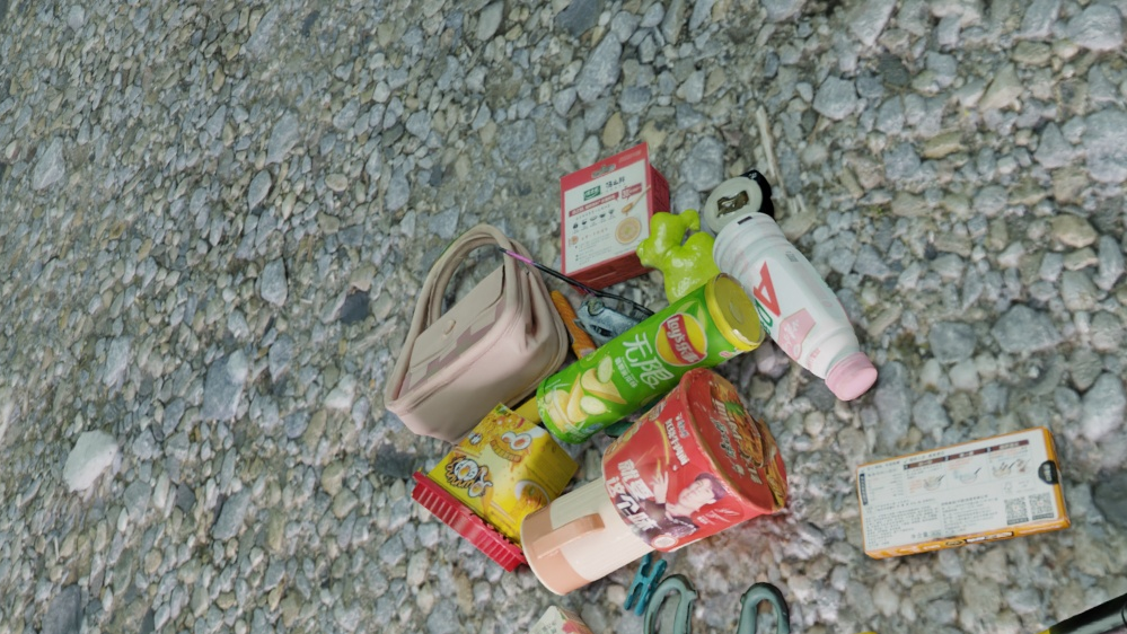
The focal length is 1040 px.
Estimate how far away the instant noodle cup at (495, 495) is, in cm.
99.5
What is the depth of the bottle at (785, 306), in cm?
91.4
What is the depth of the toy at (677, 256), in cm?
99.4
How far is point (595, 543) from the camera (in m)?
0.875
